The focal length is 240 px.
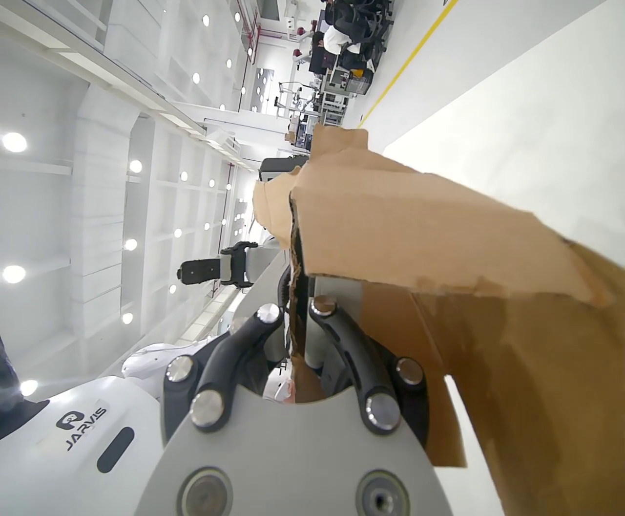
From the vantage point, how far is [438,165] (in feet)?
1.271

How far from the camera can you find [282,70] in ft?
17.481

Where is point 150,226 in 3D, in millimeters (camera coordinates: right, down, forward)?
(-3154, -391, 4465)

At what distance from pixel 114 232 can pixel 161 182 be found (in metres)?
1.310

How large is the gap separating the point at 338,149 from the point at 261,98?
262.29 inches

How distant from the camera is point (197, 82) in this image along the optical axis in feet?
15.255

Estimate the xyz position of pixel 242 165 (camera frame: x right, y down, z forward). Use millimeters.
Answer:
(-1816, -2218, 6261)

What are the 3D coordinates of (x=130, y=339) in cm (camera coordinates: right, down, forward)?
(-353.6, 183.7, 432.4)

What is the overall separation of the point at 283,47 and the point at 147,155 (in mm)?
4047

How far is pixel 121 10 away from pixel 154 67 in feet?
2.893

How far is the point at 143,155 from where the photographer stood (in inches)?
164.00

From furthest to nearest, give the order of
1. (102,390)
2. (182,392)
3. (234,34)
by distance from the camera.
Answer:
(234,34)
(102,390)
(182,392)

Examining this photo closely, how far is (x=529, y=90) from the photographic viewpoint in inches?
8.97

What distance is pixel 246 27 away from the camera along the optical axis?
5.141 metres

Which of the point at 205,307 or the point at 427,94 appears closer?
the point at 427,94

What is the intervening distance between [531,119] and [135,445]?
2.215ft

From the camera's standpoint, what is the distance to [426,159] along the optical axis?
0.429 metres

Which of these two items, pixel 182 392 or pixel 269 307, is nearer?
pixel 182 392

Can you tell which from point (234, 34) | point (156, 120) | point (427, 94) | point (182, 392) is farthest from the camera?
point (234, 34)

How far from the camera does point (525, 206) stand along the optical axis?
0.729 ft

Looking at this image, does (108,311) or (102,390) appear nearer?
(102,390)

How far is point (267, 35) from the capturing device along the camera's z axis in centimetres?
526.0

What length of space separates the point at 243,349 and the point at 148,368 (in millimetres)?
602
